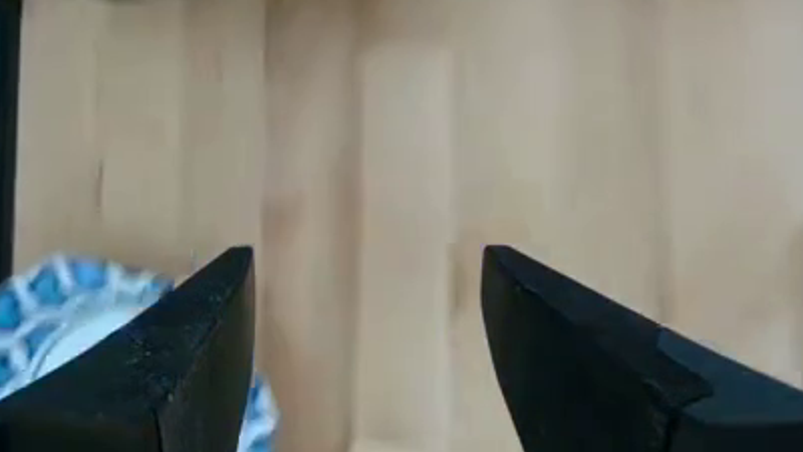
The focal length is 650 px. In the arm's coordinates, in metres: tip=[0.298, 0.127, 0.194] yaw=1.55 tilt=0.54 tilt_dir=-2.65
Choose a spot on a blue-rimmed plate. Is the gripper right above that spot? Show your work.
Blue-rimmed plate: at (49, 314)
Spot straight below the gripper: (461, 242)
Offset right in the image ≈ -0.195 m
Offset up in the image ≈ -0.037 m
Image right, in the arm's axes = (cos(yaw), sin(yaw)) = (cos(1.55), sin(1.55)) = (0.021, 1.000)
Image up, in the arm's axes = (-sin(yaw), cos(yaw)) = (-1.000, 0.021)
Move = offset right · image right + offset up · image up = -0.195 · (0.021, 1.000) + (-0.037) · (-1.000, 0.021) = (0.033, -0.196) m
New position = tip + move = (0.298, 0.127) + (0.033, -0.196) = (0.331, -0.069) m
Distance to move = √(0.033² + (-0.196)²) = 0.199 m
Lined up (within 0.02 m)? 0.199 ≥ 0.02, so no
